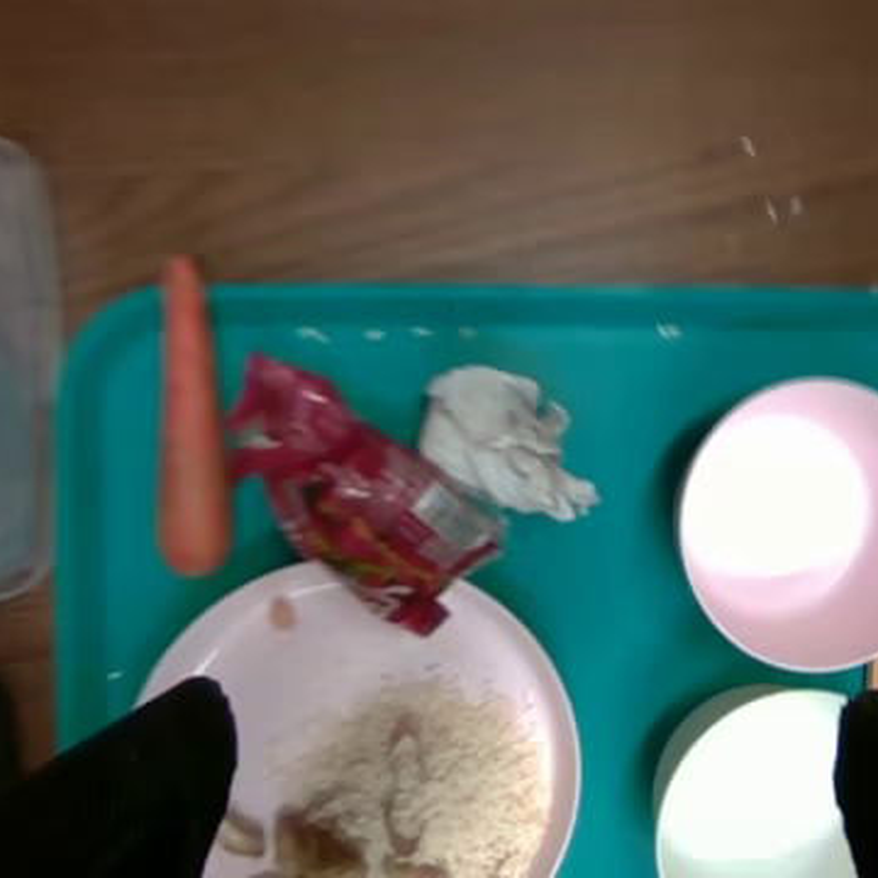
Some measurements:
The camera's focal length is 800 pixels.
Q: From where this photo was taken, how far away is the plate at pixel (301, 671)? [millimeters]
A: around 339 millimeters
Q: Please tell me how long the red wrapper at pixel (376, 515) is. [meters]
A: around 0.11 meters
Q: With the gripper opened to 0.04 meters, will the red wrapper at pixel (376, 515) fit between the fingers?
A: no
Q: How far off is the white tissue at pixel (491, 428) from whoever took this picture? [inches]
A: around 12 inches
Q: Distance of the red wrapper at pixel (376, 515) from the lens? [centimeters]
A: around 33 centimeters
